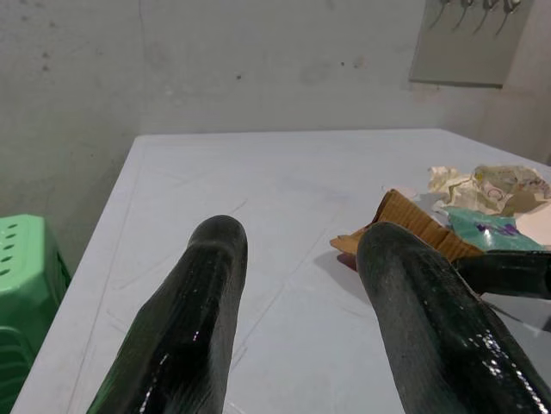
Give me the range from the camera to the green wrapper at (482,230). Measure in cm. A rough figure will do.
Approx. 35 centimetres
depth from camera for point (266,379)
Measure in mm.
Approx. 205 millimetres
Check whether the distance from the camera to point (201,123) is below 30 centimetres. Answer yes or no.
No
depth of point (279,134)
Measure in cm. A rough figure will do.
Approx. 85 centimetres
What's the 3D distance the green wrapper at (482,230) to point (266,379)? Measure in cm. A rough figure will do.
Approx. 26 centimetres
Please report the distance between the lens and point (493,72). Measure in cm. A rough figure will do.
Approx. 92 centimetres
